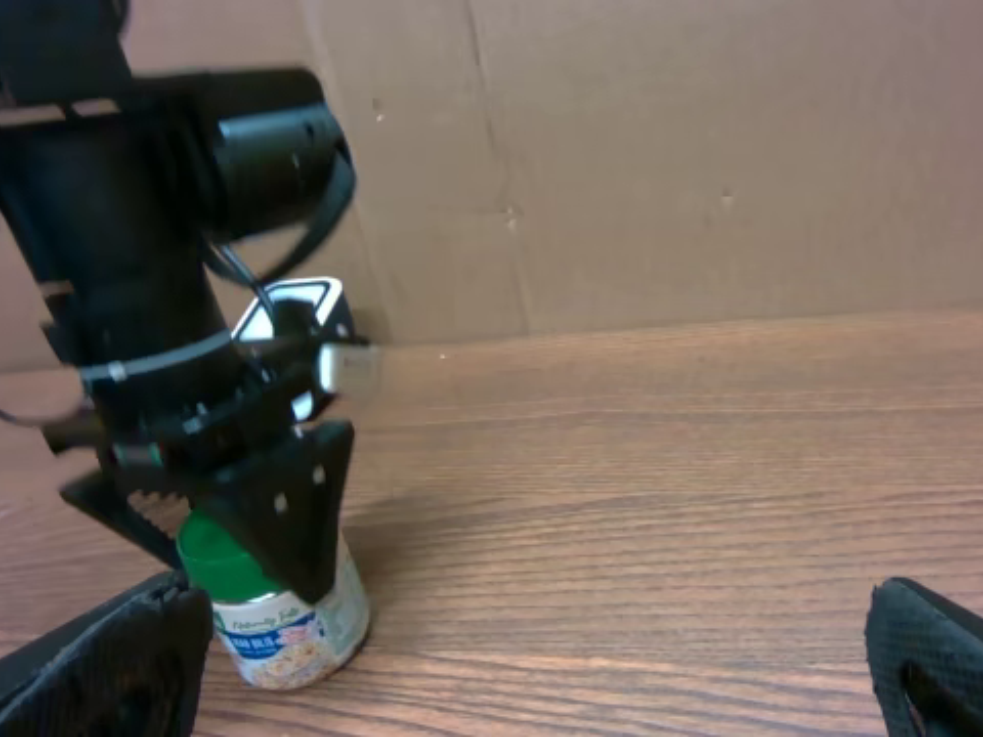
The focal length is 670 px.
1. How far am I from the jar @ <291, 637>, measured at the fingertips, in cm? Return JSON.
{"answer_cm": 24.5}
